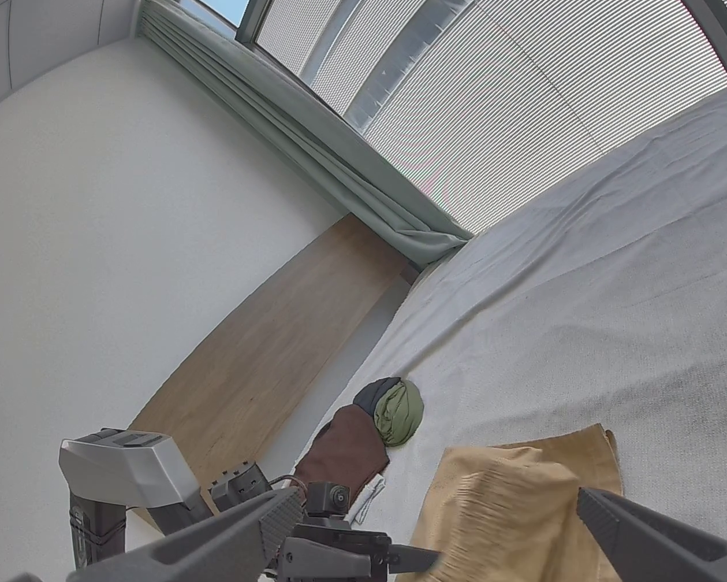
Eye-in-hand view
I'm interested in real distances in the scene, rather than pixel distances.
Euclidean the spot at pixel (334, 322)–the spot at pixel (581, 389): 1.035 m
the spot at pixel (334, 322) z-depth: 1.223 m
distance camera to the spot at pixel (379, 117): 1.241 m
range delta the spot at pixel (397, 66) minus the spot at pixel (200, 429): 0.237 m
the spot at pixel (374, 387) depth: 0.652 m
depth reading for the spot at pixel (581, 389): 0.248 m
line length the spot at pixel (374, 387) to the spot at pixel (379, 117): 1.133 m
